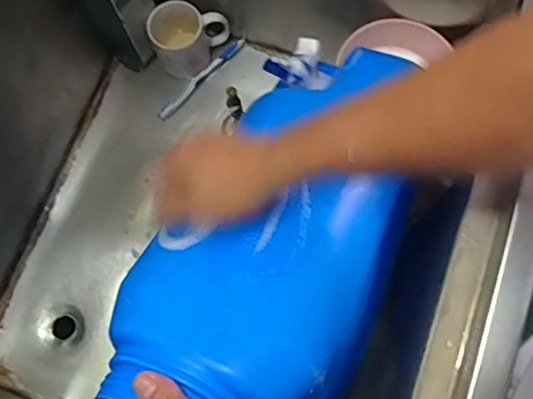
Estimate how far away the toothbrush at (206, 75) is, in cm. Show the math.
Edge pixels: (160, 118), (243, 39)
Real size parallel to the image plane ~ 18.1 cm
Size in the image = sqrt((243 - 160)**2 + (118 - 39)**2) = 115 px
Focal length ~ 570 px
Distance from the camera = focal length * real size / size in the image = 570 * 18.1 / 115 = 89.7 cm
